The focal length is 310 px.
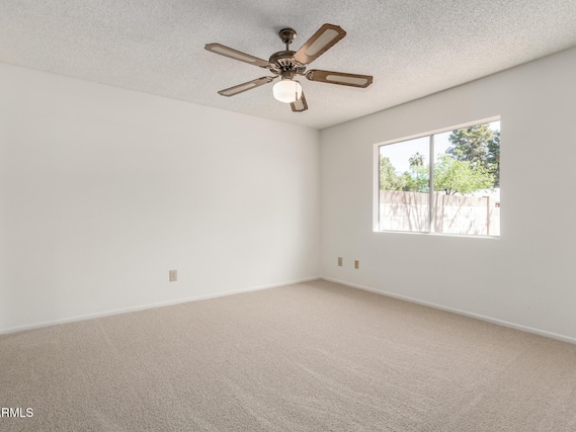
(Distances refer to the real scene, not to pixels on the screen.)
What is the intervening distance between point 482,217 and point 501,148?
0.68 m

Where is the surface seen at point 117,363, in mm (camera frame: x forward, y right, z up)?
(2159, -1185, -1029)

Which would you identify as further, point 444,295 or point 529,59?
point 444,295

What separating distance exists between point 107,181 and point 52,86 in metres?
0.98

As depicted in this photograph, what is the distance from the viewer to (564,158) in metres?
2.57

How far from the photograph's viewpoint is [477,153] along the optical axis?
323cm

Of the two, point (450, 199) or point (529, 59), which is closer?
point (529, 59)

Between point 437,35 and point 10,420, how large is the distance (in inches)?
139

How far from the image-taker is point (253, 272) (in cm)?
426

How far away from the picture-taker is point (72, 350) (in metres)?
2.35

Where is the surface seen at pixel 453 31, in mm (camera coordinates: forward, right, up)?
(2267, 1193, 1332)

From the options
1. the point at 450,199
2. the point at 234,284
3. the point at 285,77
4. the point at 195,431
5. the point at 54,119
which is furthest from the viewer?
the point at 234,284

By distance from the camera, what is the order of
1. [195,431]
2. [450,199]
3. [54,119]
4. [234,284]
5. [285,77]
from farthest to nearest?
[234,284]
[450,199]
[54,119]
[285,77]
[195,431]

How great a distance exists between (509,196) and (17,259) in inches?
176

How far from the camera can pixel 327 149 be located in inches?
191

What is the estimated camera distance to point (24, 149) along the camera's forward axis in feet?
9.13

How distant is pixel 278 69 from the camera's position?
7.45 ft

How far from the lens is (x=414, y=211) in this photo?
3840mm

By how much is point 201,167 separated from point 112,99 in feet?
3.75

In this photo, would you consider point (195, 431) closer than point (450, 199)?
Yes

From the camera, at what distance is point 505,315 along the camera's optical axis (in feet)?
9.59

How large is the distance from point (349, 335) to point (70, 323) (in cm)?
261

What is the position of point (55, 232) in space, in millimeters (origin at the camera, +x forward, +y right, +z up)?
(2917, -2194, -153)
